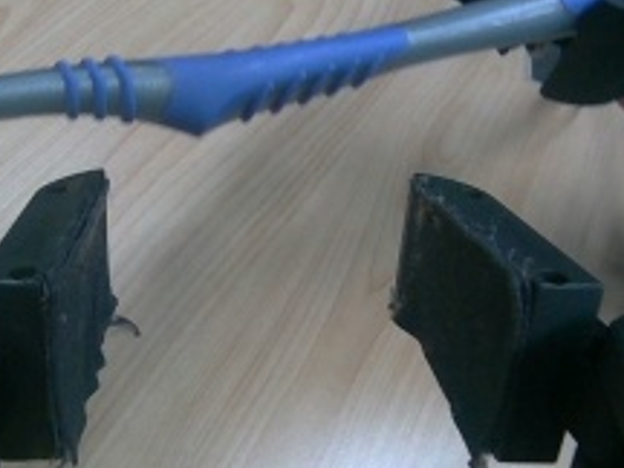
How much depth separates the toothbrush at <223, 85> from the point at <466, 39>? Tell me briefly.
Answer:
21 millimetres, approximately.
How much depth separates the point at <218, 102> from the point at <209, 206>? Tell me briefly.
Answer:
189 millimetres, approximately.
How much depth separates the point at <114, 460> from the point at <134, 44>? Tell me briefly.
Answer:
105 millimetres, approximately.
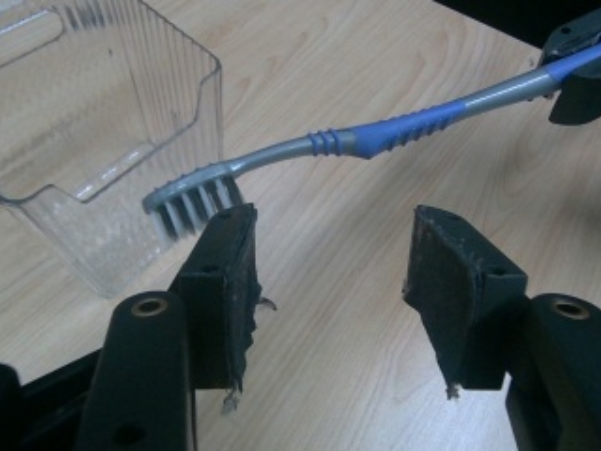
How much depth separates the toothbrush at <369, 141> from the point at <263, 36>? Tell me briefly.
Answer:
244 millimetres, approximately.
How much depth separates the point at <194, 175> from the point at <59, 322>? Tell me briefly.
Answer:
100 millimetres, approximately.
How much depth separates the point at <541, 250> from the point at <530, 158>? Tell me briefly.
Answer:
45 millimetres, approximately.
